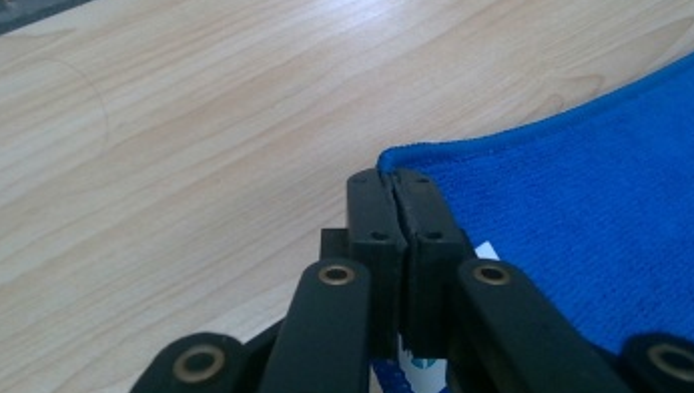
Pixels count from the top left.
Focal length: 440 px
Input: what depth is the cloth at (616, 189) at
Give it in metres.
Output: Roughly 0.175 m
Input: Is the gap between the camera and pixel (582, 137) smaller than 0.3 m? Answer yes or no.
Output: Yes
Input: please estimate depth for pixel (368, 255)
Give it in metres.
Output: Roughly 0.080 m
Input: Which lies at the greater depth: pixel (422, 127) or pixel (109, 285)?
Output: Pixel (422, 127)
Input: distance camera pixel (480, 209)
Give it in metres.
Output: Roughly 0.170 m
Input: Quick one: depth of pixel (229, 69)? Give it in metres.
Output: Roughly 0.205 m
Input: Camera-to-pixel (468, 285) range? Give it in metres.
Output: Roughly 0.070 m
